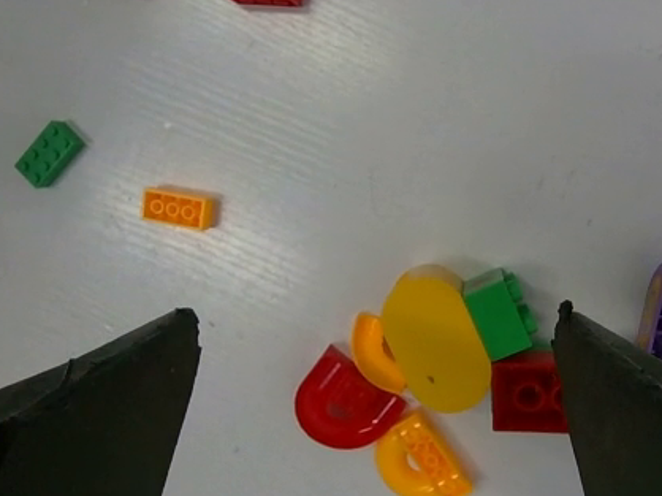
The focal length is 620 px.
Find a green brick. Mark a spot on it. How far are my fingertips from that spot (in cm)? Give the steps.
Where the fingertips would meet: at (373, 325), depth ≈ 14.9 cm
Green brick: at (57, 144), depth ≈ 30.1 cm
Ahead = object depth - fingertip depth = 30.1 - 14.9 = 15.2 cm
Right of the fingertips ≈ -16.0 cm
Down from the fingertips ≈ -6.9 cm
Total distance = sqrt(ahead^2 + right^2 + down^2) = sqrt(15.2^2 + (-16.0)^2 + (-6.9)^2) = 23.1 cm
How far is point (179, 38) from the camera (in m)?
0.296
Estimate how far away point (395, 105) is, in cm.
28.8
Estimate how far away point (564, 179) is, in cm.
28.4
